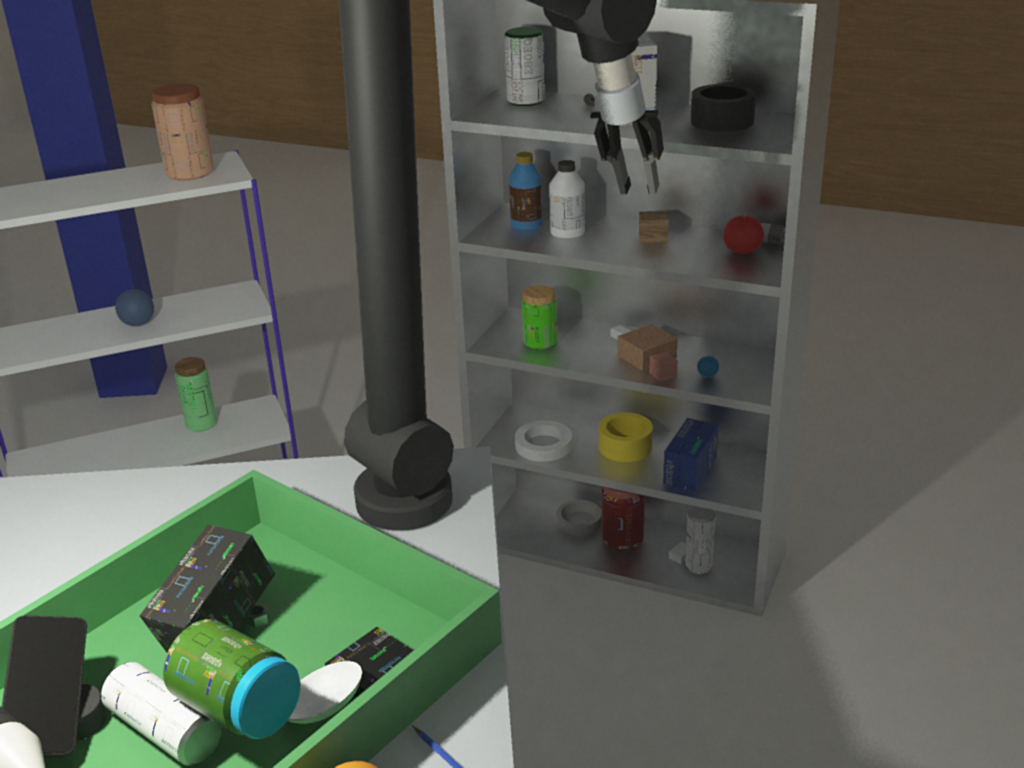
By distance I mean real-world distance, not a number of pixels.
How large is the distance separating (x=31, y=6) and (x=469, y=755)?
2.081 meters

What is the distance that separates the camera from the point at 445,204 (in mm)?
4147

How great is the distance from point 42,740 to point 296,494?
1.337ft

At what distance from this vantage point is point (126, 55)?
16.095 feet

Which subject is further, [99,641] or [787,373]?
[787,373]

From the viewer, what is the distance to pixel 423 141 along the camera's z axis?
14.870 feet

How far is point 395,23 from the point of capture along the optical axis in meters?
1.235

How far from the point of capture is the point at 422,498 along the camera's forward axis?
150.3 centimetres

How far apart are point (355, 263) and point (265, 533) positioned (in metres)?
2.314

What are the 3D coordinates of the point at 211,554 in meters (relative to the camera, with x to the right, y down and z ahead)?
(-0.332, 0.188, 1.313)

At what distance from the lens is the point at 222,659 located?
112.7 centimetres

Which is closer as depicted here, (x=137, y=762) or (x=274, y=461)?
(x=137, y=762)

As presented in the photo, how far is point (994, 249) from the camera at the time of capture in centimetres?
365.2

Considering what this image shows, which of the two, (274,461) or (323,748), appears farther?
(274,461)

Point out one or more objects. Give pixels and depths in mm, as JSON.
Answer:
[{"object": "box", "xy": [209, 585], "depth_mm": 1279}, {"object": "jar", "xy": [232, 679], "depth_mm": 1108}]

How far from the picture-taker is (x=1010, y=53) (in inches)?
140.42

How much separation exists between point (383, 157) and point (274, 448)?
1.640 m

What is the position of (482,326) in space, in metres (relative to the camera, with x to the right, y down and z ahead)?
(-0.057, -0.111, 2.287)
